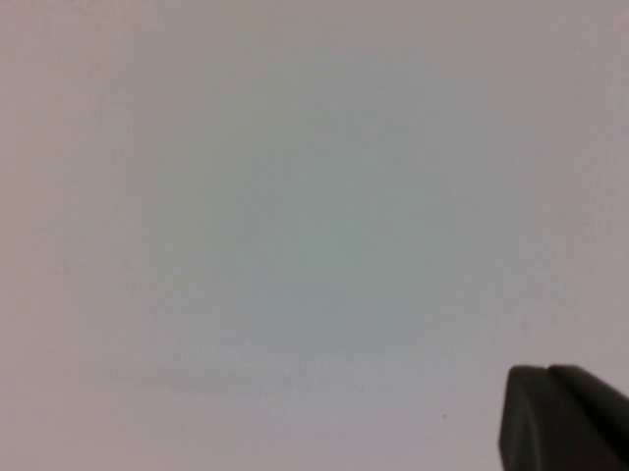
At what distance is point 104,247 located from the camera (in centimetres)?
41.1

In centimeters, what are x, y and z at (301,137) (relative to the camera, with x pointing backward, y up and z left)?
(-38.2, 6.8, 0.3)

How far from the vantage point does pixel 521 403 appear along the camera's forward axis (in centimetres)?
10.2

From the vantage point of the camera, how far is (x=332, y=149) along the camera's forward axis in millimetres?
382

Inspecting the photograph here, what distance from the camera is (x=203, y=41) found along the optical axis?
14.88 inches

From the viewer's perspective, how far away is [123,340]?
0.42 meters

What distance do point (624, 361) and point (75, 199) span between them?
1.238 feet

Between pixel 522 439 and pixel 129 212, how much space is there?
1.131 ft

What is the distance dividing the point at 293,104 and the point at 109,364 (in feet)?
0.74

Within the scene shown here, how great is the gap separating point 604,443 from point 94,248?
37.8 centimetres

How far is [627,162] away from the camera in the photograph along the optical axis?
0.36 meters

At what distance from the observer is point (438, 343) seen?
0.40 meters

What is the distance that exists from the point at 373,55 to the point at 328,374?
0.21 m

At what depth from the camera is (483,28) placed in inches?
14.15

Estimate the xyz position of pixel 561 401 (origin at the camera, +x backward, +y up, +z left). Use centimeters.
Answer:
(-9.5, -2.5, -4.1)

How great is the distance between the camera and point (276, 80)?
377 mm

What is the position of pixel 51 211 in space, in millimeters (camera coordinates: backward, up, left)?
(-409, 21, 174)

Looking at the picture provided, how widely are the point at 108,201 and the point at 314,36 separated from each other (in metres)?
0.17
